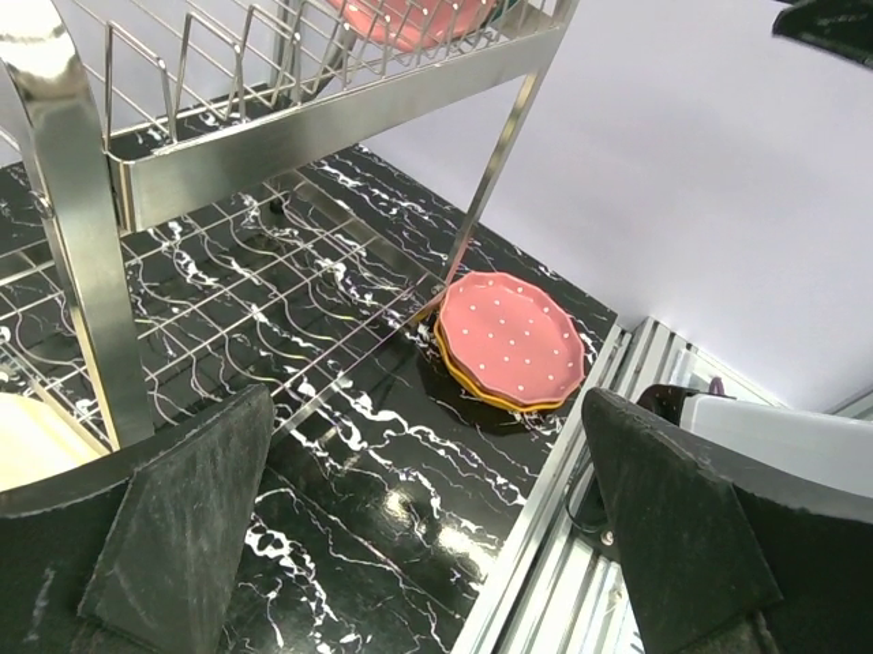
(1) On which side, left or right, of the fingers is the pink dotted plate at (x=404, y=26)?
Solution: left
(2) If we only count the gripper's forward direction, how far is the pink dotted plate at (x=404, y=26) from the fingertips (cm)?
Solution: 35.1
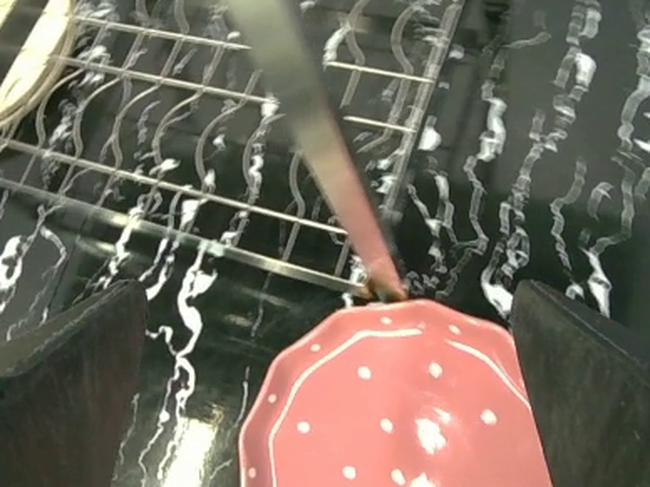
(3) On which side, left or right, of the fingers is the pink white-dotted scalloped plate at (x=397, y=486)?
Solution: right
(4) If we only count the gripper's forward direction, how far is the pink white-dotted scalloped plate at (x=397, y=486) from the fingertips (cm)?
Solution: 4.3
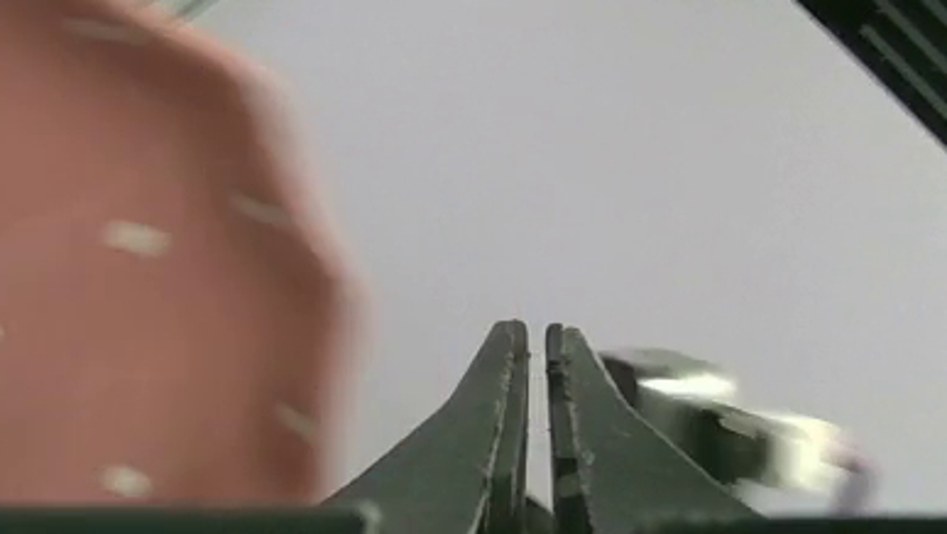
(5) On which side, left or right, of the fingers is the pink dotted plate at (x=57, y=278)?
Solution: left
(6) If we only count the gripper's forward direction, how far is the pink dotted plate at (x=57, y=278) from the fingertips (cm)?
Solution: 3.3
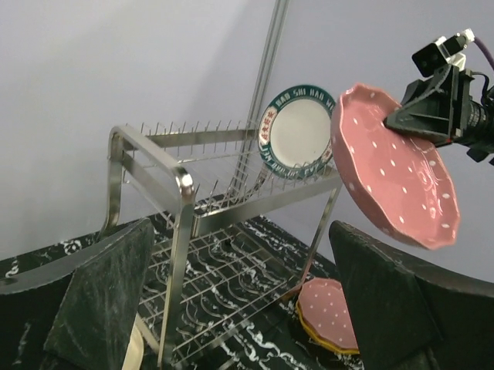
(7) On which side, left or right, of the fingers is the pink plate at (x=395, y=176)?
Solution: right
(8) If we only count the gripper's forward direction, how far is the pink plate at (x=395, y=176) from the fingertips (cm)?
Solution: 14.2
